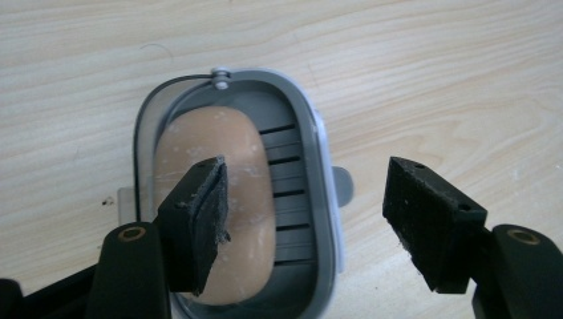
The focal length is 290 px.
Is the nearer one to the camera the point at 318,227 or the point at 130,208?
the point at 318,227

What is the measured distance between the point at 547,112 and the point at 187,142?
0.32 m

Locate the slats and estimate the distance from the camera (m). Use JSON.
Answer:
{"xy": [288, 200], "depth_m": 0.139}

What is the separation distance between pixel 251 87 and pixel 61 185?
0.399 ft

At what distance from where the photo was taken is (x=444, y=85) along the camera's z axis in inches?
9.29

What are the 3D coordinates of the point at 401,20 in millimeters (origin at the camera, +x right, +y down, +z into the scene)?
(99, -115, 236)

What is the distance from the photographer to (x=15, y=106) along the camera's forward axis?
0.533ft

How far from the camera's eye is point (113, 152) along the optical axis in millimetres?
170

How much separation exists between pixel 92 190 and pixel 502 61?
13.41 inches

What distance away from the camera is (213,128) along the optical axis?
0.13 metres

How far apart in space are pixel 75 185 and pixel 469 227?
18.8 cm

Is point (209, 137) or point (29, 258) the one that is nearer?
point (209, 137)

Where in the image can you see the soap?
(248, 200)

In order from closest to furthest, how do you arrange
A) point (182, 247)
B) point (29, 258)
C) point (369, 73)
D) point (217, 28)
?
point (182, 247) < point (29, 258) < point (217, 28) < point (369, 73)

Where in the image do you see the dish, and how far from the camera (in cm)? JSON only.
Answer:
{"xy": [324, 200], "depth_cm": 12.9}

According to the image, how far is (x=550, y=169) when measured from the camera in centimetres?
25.1

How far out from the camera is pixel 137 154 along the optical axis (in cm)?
17.2

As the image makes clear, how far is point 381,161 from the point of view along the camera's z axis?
0.21 m

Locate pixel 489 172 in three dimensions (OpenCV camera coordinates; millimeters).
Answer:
(170, 10, 235)

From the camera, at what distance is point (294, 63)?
0.21 m
